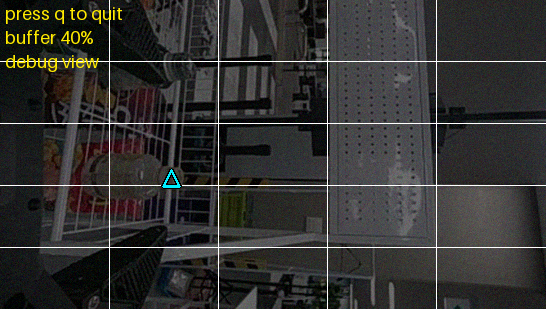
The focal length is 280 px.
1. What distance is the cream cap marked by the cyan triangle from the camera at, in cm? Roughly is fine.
37
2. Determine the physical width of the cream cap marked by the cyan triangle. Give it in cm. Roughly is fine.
3
